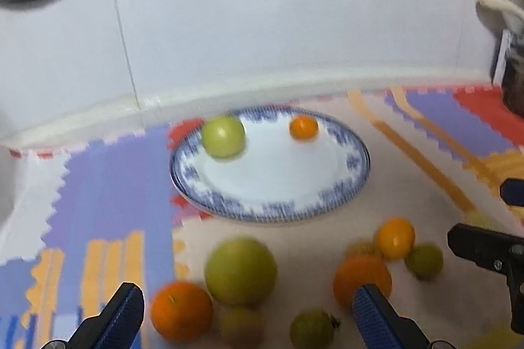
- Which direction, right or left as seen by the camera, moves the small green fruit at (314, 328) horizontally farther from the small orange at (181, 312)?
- Right.
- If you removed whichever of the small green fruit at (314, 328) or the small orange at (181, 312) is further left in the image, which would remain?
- The small green fruit.
